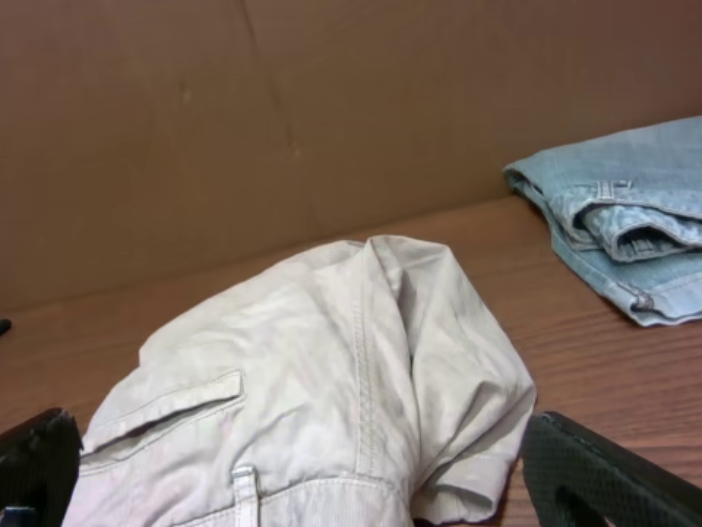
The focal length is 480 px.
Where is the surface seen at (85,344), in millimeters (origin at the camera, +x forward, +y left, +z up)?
(557, 330, -101)

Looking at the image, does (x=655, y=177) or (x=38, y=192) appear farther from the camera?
(x=38, y=192)

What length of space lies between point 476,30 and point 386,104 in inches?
4.66

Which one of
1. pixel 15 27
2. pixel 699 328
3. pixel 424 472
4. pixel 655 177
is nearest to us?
pixel 424 472

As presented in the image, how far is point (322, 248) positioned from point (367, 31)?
243mm

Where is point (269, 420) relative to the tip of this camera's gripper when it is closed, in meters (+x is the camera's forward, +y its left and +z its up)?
(0.144, 0.031, -0.045)

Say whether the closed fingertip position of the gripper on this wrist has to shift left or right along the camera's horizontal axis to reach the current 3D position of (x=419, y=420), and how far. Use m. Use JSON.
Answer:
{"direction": "right", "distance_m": 0.047}

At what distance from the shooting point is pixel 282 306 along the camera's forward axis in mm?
339

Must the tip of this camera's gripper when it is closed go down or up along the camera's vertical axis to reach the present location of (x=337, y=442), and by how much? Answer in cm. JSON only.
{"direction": "down", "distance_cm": 5.1}

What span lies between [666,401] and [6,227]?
78.0 cm

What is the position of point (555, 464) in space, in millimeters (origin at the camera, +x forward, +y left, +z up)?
(88, -36, -36)

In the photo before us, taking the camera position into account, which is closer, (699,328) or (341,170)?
(699,328)

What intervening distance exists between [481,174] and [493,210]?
0.163ft

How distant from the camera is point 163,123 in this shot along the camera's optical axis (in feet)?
1.850

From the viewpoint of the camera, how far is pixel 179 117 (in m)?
0.561

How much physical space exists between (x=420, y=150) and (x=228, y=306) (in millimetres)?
328

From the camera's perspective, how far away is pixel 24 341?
61.6 centimetres

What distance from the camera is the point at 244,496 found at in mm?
216

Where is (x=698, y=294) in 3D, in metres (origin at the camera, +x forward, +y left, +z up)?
(0.356, -0.241, -0.022)

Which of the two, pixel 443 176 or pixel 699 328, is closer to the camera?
pixel 699 328

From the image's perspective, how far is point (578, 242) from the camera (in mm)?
431

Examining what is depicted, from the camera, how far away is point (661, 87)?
1.819 feet

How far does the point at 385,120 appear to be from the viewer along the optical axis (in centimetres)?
56.7

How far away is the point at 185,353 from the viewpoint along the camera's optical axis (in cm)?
30.6

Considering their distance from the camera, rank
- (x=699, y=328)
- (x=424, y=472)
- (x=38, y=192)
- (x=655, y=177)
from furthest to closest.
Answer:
(x=38, y=192)
(x=655, y=177)
(x=699, y=328)
(x=424, y=472)

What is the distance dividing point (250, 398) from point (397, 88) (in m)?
0.418

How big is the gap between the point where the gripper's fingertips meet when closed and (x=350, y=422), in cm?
14.8
